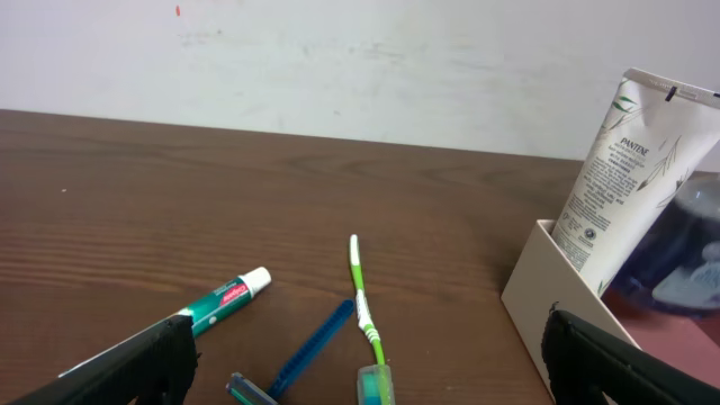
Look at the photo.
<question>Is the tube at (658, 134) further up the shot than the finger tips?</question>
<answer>Yes.</answer>
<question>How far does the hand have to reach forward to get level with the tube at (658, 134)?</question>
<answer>~0.142 meters.</answer>
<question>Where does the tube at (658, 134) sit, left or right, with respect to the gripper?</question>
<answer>Right.</answer>
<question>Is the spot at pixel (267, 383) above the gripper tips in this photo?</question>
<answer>No.</answer>
